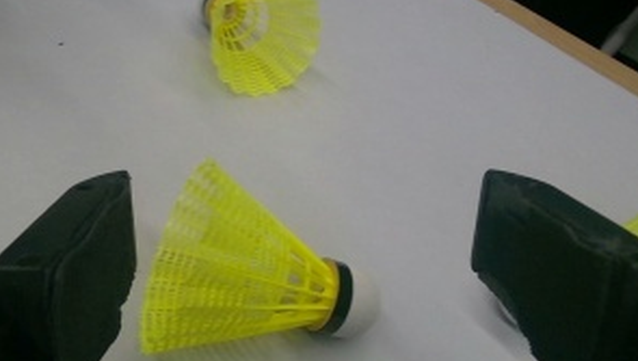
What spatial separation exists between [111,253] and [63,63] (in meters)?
0.201

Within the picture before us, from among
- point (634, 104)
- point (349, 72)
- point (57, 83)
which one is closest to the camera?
point (57, 83)

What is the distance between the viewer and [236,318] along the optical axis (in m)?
0.141

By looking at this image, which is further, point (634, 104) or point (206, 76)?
point (634, 104)

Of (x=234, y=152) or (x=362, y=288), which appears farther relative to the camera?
(x=234, y=152)

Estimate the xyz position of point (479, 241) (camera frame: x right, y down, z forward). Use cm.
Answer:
(3.1, 1.2, 9.8)

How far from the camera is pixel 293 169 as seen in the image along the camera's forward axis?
23.1cm

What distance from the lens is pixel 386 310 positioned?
0.643 feet

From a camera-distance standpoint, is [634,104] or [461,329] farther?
[634,104]

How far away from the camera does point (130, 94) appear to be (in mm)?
233

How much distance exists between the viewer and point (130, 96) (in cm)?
23.2

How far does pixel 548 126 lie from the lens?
32.2cm

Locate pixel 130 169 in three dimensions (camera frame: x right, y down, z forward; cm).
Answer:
(-8.4, -0.5, 20.2)

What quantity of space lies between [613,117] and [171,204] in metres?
0.314

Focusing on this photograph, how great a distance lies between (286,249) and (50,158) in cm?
11.9

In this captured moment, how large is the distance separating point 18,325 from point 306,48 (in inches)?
9.04

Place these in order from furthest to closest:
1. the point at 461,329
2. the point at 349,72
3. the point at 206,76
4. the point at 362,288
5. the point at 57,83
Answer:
1. the point at 349,72
2. the point at 206,76
3. the point at 57,83
4. the point at 461,329
5. the point at 362,288

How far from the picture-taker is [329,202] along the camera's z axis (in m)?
0.225

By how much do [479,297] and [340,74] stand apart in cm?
15.3

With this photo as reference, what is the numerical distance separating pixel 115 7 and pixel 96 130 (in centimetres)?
11.1

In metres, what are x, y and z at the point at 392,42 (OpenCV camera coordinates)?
(0.051, -0.099, 0.341)

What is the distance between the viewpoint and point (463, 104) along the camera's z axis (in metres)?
0.312

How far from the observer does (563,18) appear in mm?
1669
